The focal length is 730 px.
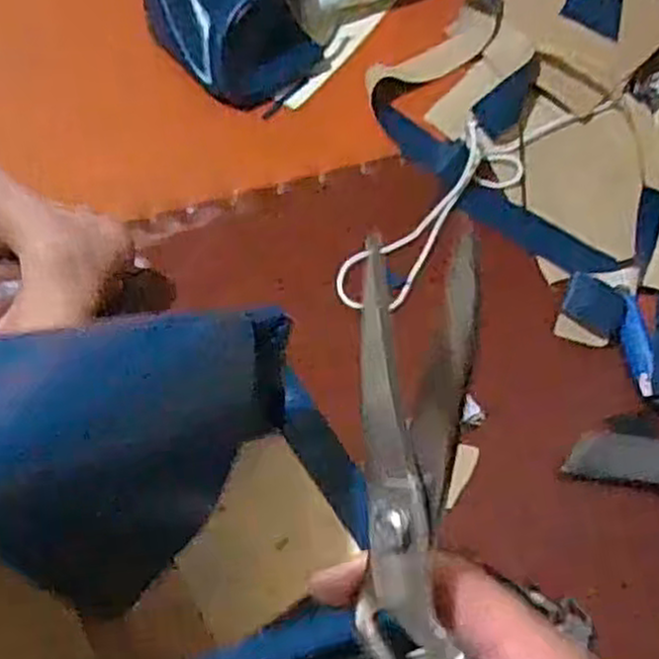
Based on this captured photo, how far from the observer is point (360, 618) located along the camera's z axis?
0.737 feet

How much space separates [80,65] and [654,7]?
715 mm

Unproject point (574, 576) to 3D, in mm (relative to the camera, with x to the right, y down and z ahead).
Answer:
(260, 267, 763)

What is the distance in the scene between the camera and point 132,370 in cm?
36.5

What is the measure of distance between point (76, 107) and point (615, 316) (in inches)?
27.32

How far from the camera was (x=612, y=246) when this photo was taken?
0.955 m

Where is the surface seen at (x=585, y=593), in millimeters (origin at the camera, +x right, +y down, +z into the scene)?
(269, 282, 753)

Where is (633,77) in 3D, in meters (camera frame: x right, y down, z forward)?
(0.365, -0.282, 1.047)

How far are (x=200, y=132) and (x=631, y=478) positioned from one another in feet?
2.106

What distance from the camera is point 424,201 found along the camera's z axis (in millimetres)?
943

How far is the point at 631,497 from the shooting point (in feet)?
2.591

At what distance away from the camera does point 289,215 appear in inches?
36.50

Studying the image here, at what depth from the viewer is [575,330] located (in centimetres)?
87.4

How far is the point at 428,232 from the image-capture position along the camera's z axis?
3.029 feet

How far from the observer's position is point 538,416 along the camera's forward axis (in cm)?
81.5
